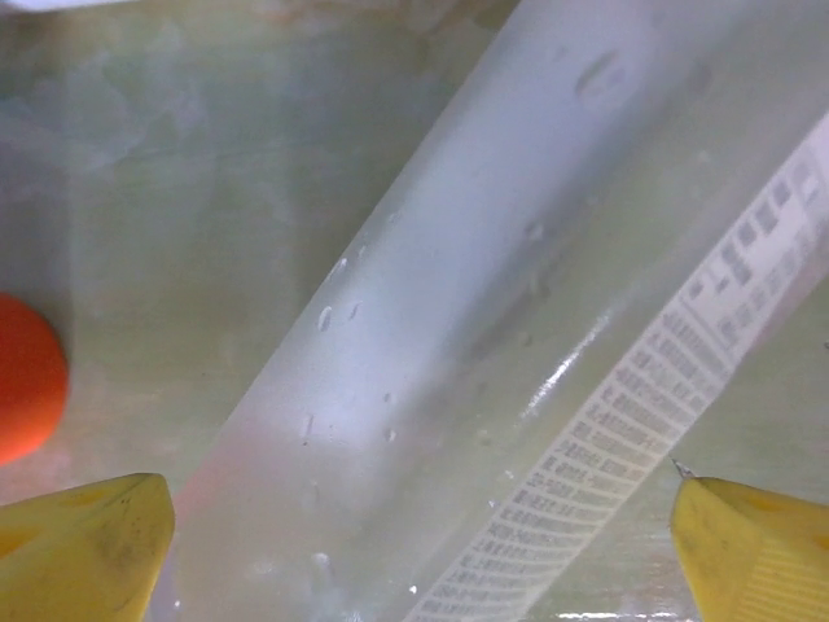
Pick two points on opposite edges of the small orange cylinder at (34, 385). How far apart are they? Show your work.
Actual span ≈ 4.1 cm
Endpoints: (34, 310), (34, 450)
Span in pixels = 450 - 310 = 140 px
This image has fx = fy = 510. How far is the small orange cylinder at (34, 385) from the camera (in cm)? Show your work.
Depth = focal length · actual span / span in pixels = 510 · 4.1 / 140 = 14.9 cm
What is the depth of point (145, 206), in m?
0.143
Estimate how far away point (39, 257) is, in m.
0.150
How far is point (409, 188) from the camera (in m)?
0.128
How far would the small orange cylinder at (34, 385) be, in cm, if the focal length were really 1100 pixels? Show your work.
Depth = focal length · actual span / span in pixels = 1100 · 4.1 / 140 = 32.2 cm
